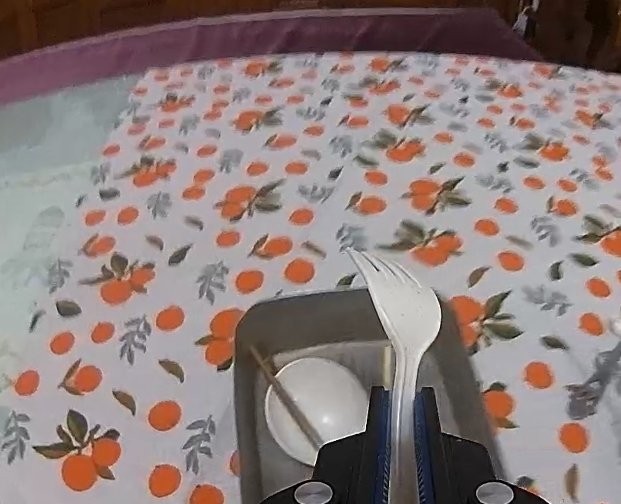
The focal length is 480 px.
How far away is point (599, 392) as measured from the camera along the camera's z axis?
10.27 inches

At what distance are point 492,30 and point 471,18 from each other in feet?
0.258

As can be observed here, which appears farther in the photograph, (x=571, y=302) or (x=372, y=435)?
(x=571, y=302)

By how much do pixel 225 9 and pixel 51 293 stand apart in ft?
3.400

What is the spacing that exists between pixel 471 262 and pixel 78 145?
45.1cm

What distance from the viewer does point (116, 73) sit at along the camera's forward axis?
91.3 cm

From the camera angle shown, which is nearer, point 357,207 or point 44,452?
point 44,452

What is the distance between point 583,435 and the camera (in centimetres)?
24.1

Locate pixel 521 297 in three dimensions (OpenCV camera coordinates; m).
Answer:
(0.154, 0.033, 0.321)

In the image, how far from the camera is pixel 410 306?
15.4 cm

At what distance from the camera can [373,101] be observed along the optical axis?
1.727ft

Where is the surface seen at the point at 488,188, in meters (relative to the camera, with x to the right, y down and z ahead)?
(0.161, -0.060, 0.410)

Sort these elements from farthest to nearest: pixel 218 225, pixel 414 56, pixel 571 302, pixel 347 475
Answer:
pixel 414 56, pixel 218 225, pixel 571 302, pixel 347 475

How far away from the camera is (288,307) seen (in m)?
0.265

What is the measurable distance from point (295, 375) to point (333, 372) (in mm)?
21

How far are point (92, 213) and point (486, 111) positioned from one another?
438 millimetres

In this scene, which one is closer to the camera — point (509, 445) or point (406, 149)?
point (509, 445)

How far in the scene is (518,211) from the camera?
0.388 m

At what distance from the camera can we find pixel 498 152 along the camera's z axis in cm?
45.3

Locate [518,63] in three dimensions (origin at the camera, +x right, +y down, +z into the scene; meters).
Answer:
(0.299, -0.292, 0.625)

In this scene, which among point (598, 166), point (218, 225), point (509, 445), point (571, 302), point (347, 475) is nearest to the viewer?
point (347, 475)

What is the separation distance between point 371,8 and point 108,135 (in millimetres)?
895

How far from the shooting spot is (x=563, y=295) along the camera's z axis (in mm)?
320
